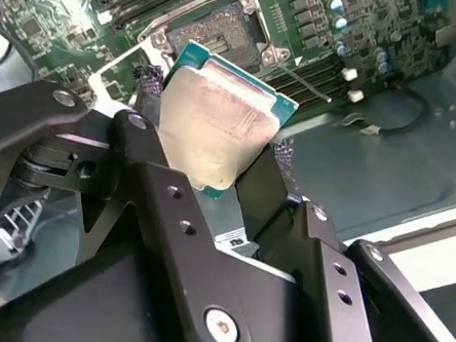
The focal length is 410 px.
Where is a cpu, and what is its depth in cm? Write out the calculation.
Pixel: (216, 123)
Edge pixels: (162, 94), (259, 153)
Size in pixels = sqrt((259 - 162)^2 + (153 - 94)^2) = 114 px
True size: about 4.2 cm
Depth = focal length * true size / size in pixels = 410 * 4.2 / 114 = 15.1 cm
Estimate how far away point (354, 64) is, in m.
0.302
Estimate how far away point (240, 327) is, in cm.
6.4
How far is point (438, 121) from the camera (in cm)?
27.7
